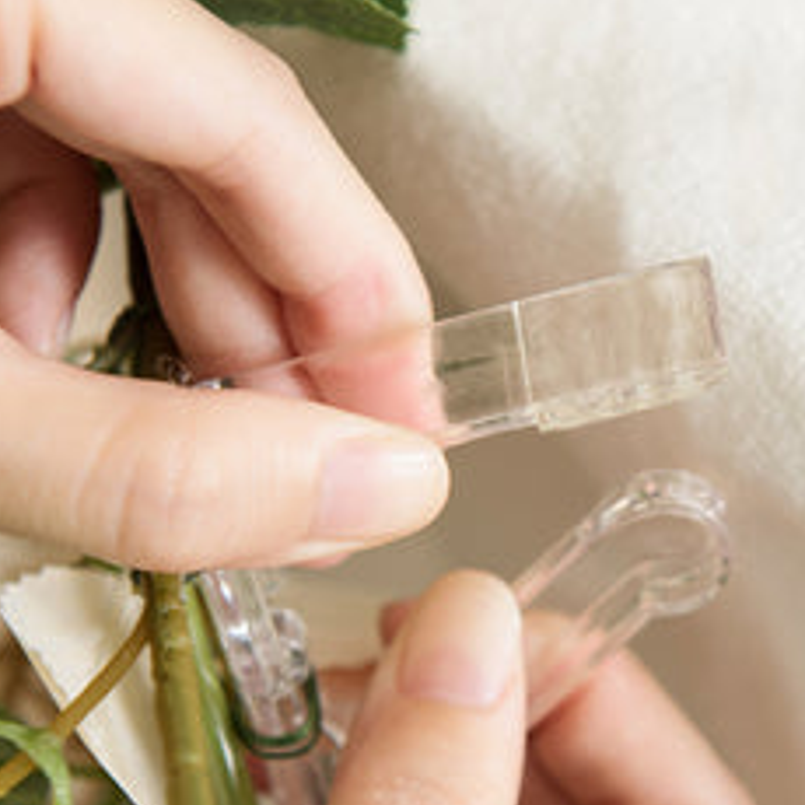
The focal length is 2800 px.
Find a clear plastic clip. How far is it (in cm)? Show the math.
Position in the image: (526, 358)
Edge pixels: (215, 379), (719, 330)
Size in pixels = sqrt((719 - 215)^2 + (379 - 330)^2) = 506 px
Actual size: about 6.8 cm
Depth = focal length * actual size / size in pixels = 2800 * 6.8 / 506 = 37.6 cm
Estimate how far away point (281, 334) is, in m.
0.43
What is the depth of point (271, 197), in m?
0.40
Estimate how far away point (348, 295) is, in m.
0.42
